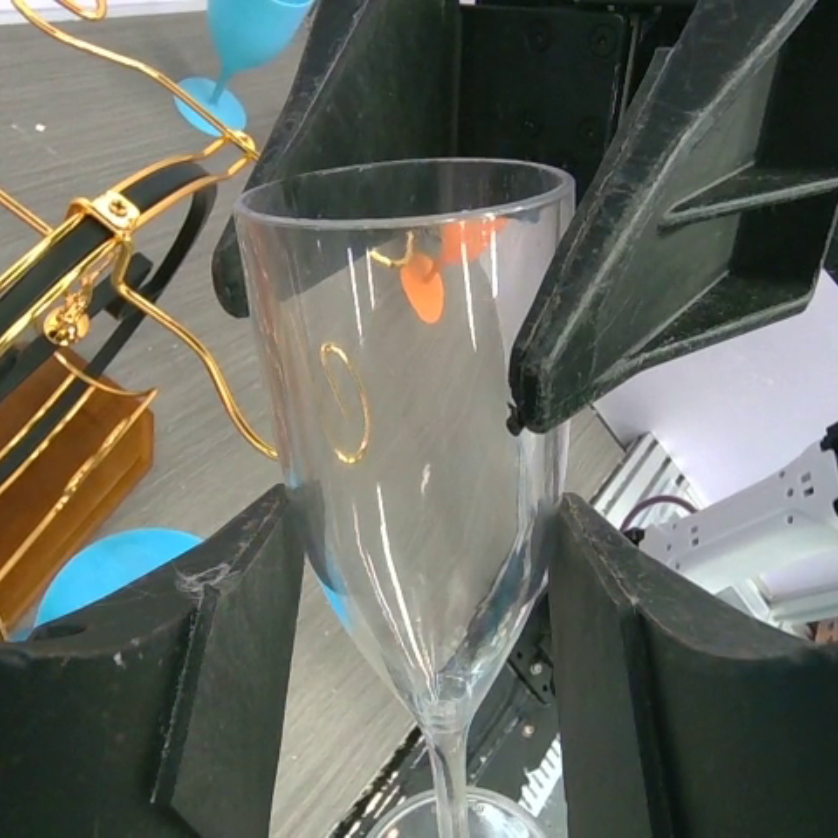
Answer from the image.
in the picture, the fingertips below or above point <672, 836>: above
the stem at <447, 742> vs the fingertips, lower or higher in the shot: lower
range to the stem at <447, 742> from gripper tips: 49 millimetres
